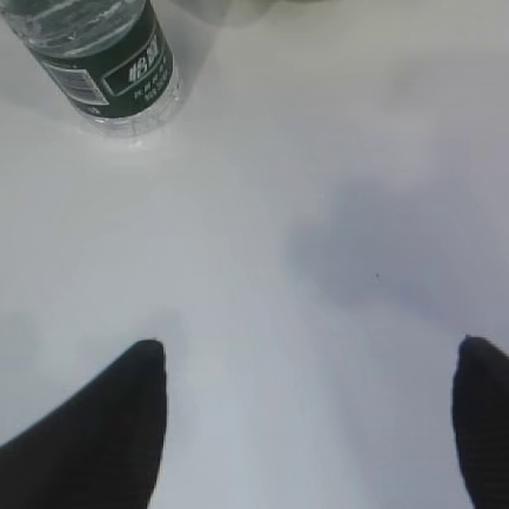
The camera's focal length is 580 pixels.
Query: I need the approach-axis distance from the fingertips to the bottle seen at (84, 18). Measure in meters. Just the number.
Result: 0.140
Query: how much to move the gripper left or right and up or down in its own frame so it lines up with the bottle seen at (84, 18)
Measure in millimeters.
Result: 87 to the left / 68 up
